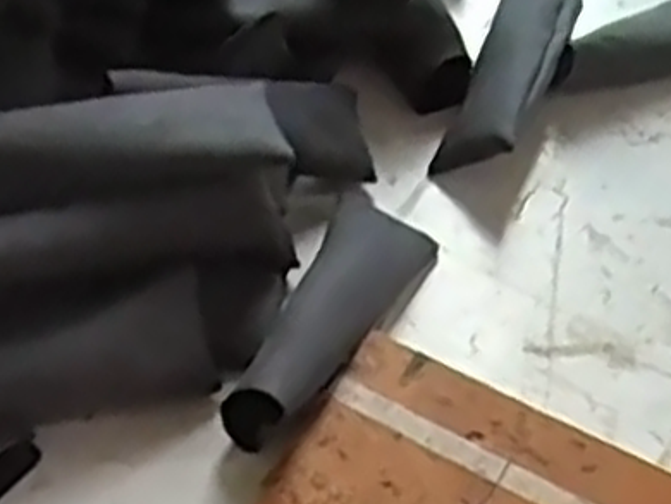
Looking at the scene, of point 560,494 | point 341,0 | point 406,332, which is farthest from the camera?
point 341,0

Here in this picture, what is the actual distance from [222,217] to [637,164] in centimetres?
18.0

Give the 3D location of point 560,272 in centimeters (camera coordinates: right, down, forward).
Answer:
(8.6, 0.8, 44.4)

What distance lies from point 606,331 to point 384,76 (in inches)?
5.75

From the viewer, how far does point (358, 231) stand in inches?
17.39

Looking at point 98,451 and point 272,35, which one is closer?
point 98,451

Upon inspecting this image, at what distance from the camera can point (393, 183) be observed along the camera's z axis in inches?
18.51

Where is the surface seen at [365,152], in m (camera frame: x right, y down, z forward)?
(0.012, -0.039, 0.465)

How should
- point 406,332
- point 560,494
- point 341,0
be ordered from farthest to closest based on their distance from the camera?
point 341,0, point 406,332, point 560,494

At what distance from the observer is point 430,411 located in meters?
0.399

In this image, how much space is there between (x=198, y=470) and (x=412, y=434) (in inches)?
2.82

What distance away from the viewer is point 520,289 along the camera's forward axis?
17.37 inches

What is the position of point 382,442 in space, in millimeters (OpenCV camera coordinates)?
(16, 63, 391)

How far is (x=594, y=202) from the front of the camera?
47.0 cm

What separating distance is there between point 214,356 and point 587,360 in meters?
0.133

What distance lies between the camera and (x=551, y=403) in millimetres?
415

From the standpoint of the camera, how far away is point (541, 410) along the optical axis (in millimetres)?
400

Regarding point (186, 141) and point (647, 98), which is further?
point (647, 98)

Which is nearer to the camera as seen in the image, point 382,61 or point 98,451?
point 98,451

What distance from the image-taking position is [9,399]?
0.387 m

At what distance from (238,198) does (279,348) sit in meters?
0.055

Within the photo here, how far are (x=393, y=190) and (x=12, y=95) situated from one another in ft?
0.478

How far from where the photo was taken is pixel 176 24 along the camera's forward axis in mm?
462
